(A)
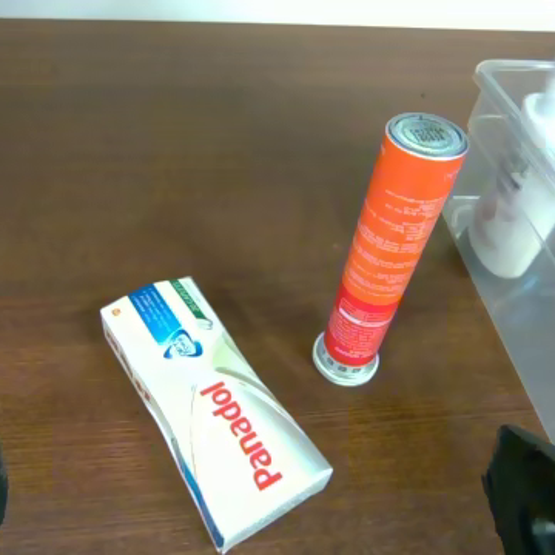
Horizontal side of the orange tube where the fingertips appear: left
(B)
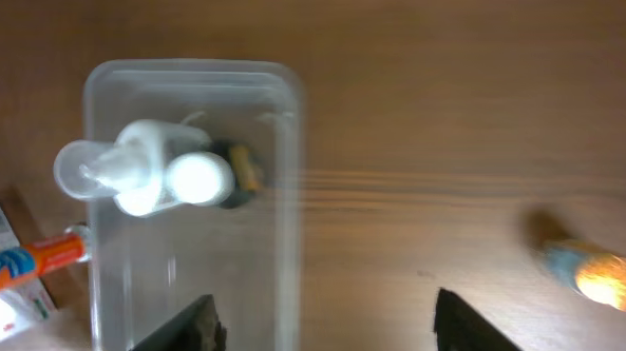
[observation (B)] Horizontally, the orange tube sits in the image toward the left.
